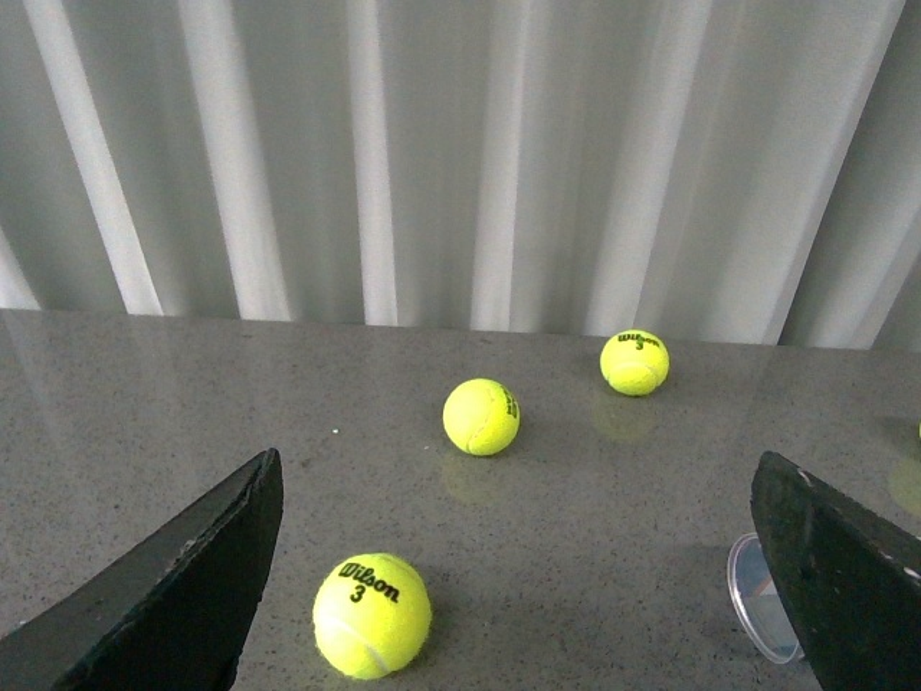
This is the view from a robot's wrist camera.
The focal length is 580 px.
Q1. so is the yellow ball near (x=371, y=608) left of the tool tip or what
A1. Yep.

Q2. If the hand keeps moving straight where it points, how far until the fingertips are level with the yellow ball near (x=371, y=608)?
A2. Roughly 12.5 cm.

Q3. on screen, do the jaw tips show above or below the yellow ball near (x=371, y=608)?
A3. Above.

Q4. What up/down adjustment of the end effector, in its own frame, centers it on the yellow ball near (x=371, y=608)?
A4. 20.9 cm down.

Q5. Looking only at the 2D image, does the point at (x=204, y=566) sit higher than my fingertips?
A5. Nope.

